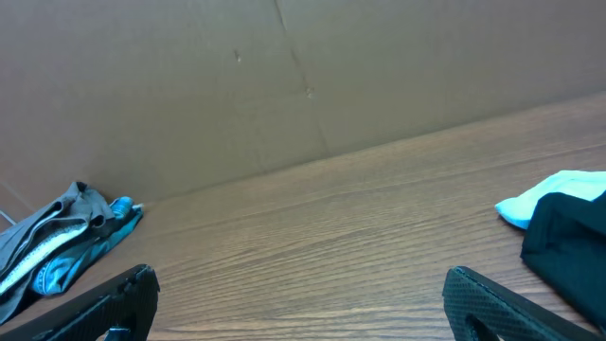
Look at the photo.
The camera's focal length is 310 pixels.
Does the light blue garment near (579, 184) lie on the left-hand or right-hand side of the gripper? right
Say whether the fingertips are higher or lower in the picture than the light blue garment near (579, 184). lower
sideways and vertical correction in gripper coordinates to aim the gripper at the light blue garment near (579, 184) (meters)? 0.299 to the right / 0.079 down
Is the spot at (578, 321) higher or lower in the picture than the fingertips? lower
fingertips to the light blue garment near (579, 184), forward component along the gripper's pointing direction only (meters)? 0.221
